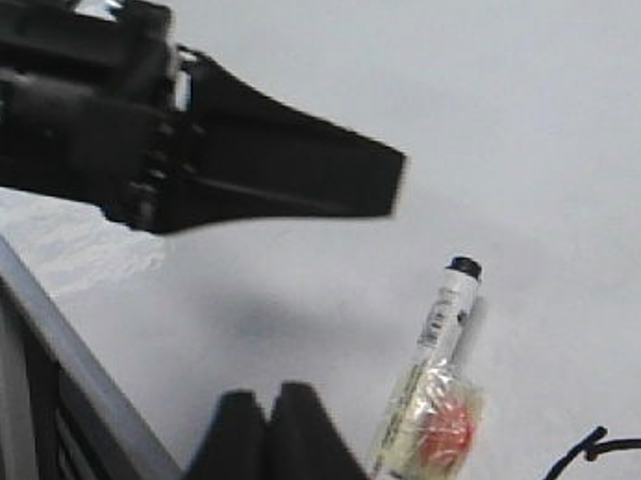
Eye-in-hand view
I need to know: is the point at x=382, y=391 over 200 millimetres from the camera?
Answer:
yes
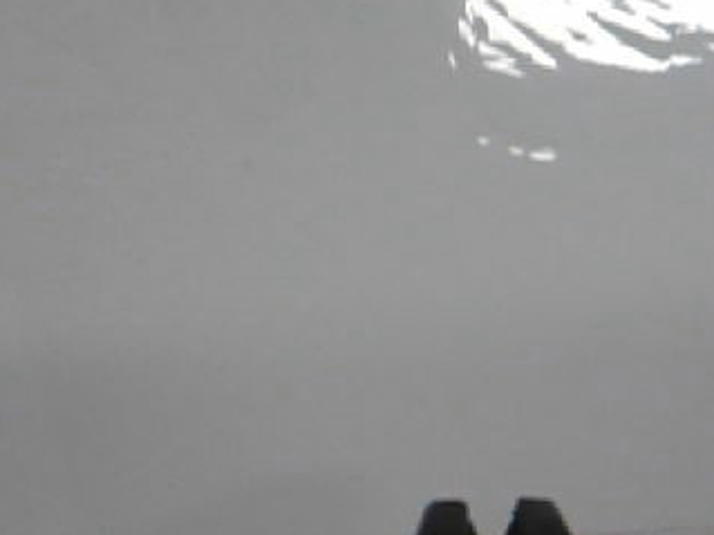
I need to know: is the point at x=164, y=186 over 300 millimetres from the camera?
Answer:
no
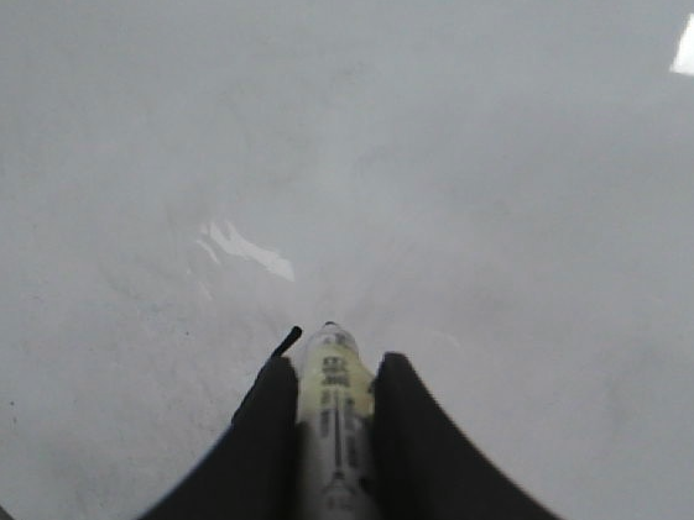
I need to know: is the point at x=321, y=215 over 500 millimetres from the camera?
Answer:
no
